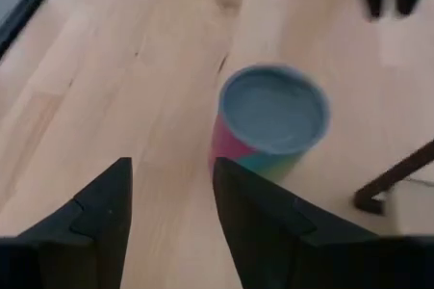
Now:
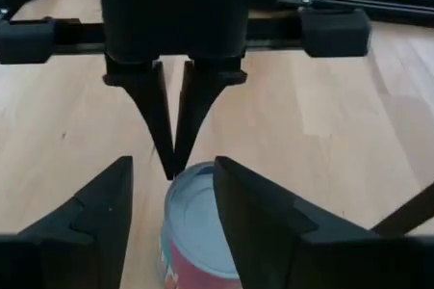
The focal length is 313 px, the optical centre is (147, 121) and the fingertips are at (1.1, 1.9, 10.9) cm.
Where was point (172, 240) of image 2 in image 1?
[230, 131]
